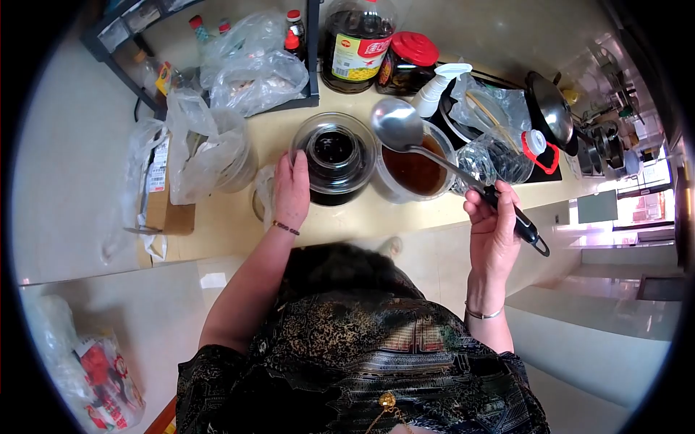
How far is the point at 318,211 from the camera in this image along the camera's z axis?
0.509 metres

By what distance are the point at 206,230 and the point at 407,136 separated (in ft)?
1.622

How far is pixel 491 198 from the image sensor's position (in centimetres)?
23.9

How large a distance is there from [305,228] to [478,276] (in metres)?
0.377

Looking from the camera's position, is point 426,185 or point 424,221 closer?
point 426,185

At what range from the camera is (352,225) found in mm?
543

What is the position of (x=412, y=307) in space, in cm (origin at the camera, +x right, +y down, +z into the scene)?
(7.2, 10.7, 24.7)

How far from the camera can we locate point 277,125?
0.530m

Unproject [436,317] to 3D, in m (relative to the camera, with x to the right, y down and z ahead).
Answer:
(0.099, 0.116, 0.231)

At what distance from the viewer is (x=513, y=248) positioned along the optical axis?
215mm

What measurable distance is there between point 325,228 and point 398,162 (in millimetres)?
224

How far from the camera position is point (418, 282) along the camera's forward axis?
1.461m

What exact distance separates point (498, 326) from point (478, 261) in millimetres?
117

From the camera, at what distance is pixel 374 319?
0.746ft

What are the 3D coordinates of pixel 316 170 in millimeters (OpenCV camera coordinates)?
(-58, -78, 354)

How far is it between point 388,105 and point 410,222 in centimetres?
31.1

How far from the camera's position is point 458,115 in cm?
48.7

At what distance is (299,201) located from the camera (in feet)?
1.040

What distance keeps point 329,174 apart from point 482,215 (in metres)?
0.244
